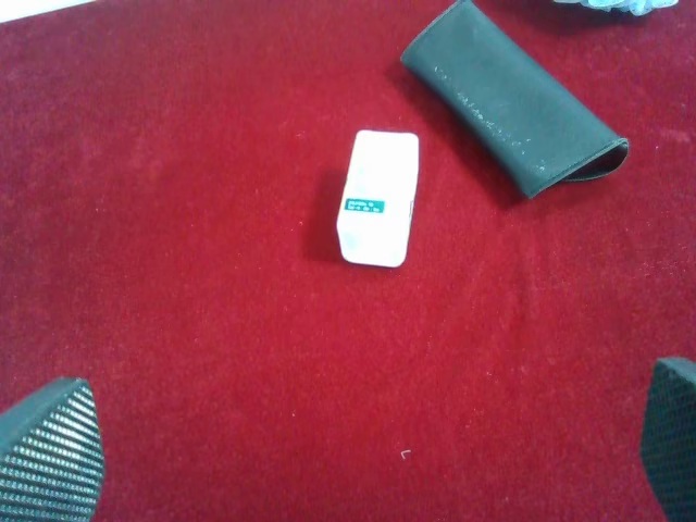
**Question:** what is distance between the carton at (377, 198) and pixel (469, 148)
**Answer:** Approximately 10.8 cm.

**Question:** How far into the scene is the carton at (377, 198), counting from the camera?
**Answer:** Approximately 40.1 cm.

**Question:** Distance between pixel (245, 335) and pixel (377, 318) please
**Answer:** Approximately 8.1 cm.

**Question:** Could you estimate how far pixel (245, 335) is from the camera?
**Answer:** Approximately 40.2 cm.

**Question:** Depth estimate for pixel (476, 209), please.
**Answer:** Approximately 44.4 cm.

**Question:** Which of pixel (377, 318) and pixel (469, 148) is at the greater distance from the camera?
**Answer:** Pixel (469, 148).

